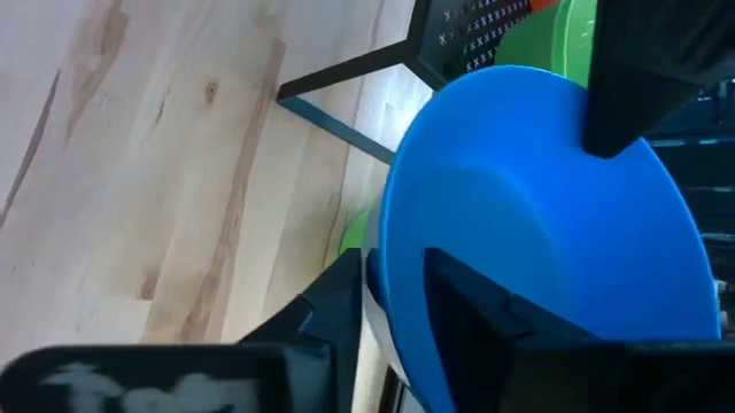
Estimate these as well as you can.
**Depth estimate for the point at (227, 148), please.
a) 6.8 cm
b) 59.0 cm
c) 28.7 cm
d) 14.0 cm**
c

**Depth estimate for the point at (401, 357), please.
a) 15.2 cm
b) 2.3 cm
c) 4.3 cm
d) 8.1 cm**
d

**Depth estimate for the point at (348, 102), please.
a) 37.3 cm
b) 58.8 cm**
a

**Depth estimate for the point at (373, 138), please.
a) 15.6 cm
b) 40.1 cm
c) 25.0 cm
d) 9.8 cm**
b

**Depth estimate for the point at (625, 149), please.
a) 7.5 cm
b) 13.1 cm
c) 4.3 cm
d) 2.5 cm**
b

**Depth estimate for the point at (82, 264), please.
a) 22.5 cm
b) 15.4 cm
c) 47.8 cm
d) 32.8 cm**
a

